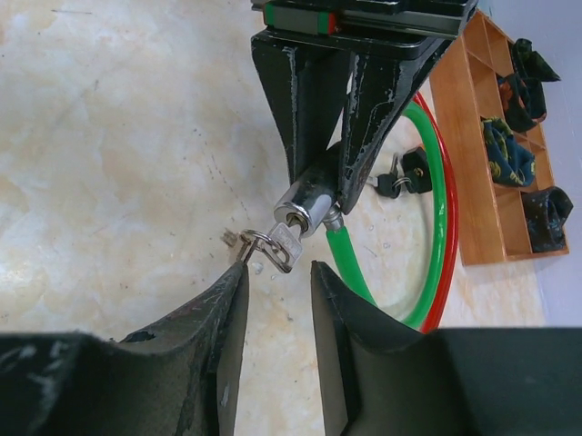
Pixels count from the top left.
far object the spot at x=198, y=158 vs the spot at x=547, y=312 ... spot at x=547, y=312
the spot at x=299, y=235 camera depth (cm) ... 15.6
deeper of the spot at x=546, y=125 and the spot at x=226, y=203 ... spot at x=546, y=125
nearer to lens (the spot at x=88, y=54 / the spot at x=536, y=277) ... spot at x=88, y=54
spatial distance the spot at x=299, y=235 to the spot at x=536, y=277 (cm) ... 58.1
